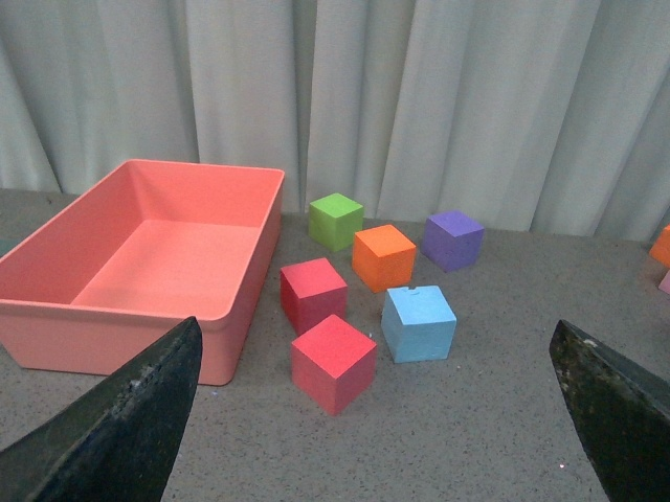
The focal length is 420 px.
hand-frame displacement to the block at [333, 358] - Left: 1 centimeter; down: 21 centimeters; forward: 21 centimeters
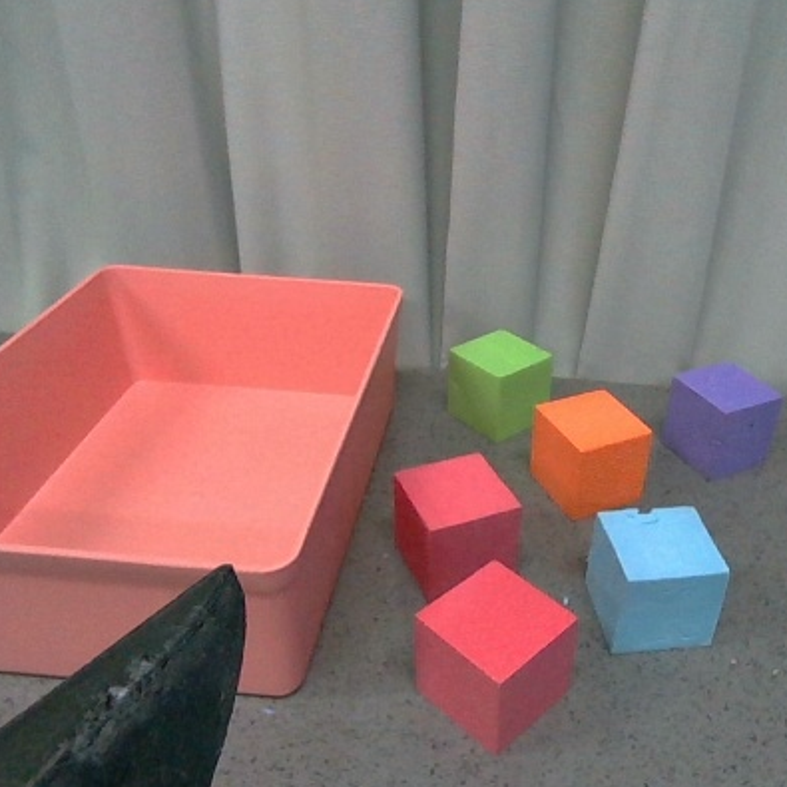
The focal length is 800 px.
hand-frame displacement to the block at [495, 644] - Left: 1 centimeter; down: 21 centimeters; forward: 21 centimeters
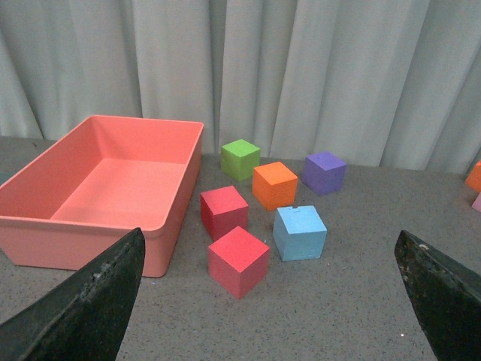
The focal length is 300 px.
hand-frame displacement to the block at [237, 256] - Left: 1 centimeter; down: 21 centimeters; forward: 21 centimeters
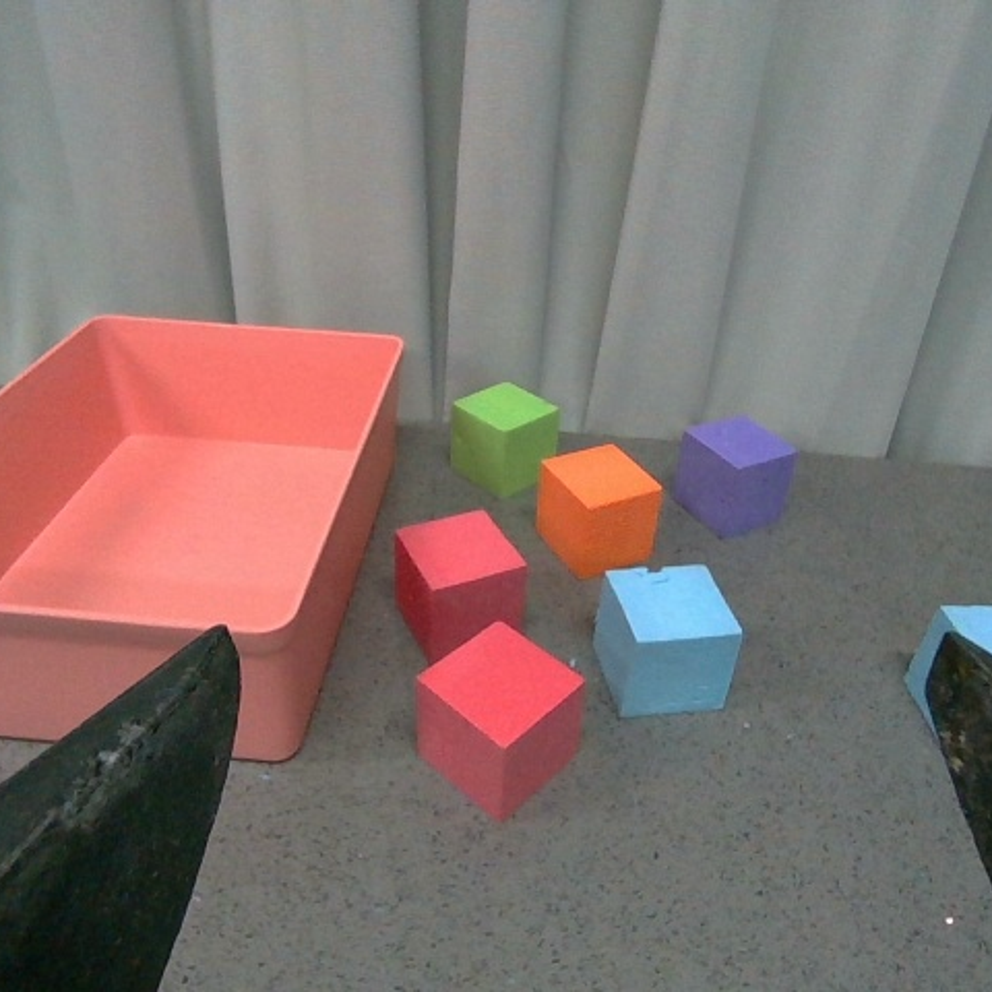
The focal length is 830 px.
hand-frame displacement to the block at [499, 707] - Left: 1 centimeter; down: 21 centimeters; forward: 21 centimeters
